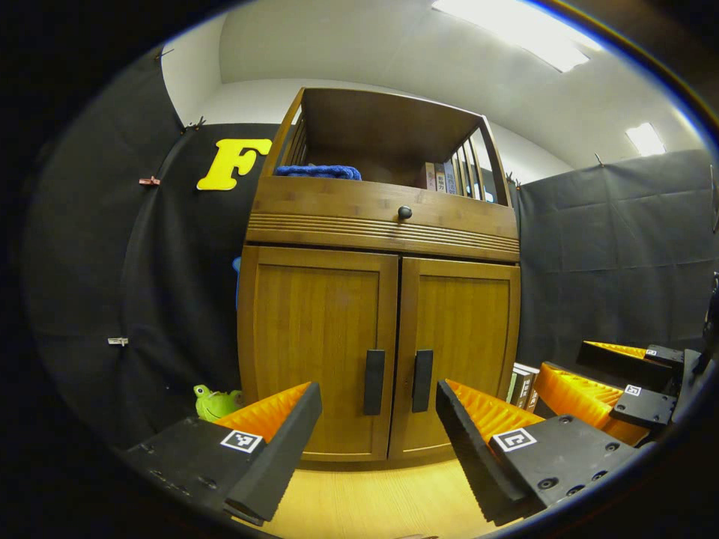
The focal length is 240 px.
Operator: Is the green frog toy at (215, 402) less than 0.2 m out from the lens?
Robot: No
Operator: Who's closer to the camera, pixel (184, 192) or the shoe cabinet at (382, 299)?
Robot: The shoe cabinet at (382, 299)
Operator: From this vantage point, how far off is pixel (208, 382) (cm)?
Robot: 69 cm
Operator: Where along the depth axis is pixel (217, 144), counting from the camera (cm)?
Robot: 80 cm
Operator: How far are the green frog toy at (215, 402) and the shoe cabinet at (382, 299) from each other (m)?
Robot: 0.48 m
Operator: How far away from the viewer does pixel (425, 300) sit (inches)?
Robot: 16 in
